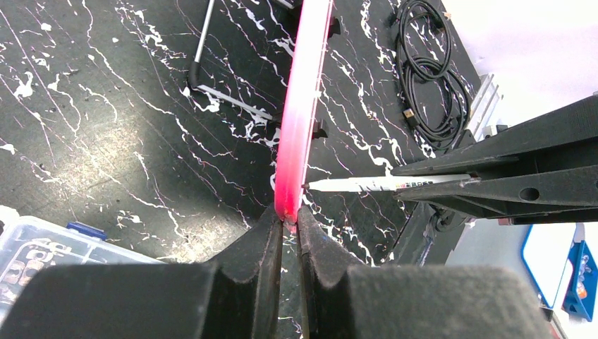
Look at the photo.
Depth reading at the point at (434, 27)?
a. 32.2 cm
b. 57.2 cm
c. 10.2 cm
d. 18.1 cm
b
What distance is the point at (202, 251) from the camera at?
a. 44.4 cm
b. 29.6 cm
b
Of the point at (177, 218) and the point at (312, 58), is the latter farther from the camera?
a. No
b. Yes
a
Give the 3D distance separating the point at (202, 251) and the point at (546, 287).
a. 42.2 cm
b. 89.4 cm
c. 20.0 cm
b
Which is nearer to us in this shot, the point at (82, 123) or the point at (546, 287)?
a. the point at (546, 287)
b. the point at (82, 123)
b
At what distance from the camera does the point at (203, 224) appear?
a. 43.8 cm
b. 30.0 cm
b
What distance is there between the point at (312, 58) and the point at (82, 123)?
a. 23.7 cm
b. 11.8 cm
c. 47.5 cm
a
